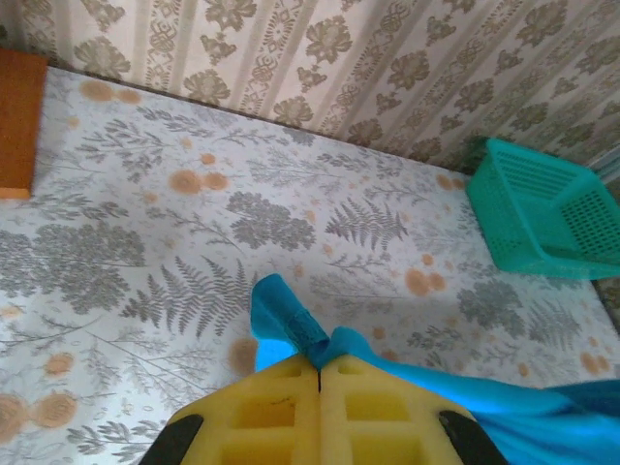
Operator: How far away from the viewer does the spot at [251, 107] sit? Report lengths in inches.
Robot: Roughly 23.9 inches from the viewpoint.
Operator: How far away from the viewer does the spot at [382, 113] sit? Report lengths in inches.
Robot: Roughly 25.6 inches from the viewpoint.
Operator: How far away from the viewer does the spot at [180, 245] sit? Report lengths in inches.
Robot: Roughly 17.6 inches from the viewpoint.
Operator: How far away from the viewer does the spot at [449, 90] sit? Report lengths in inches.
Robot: Roughly 24.6 inches from the viewpoint.
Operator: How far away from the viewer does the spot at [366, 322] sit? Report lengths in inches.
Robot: Roughly 19.8 inches from the viewpoint.
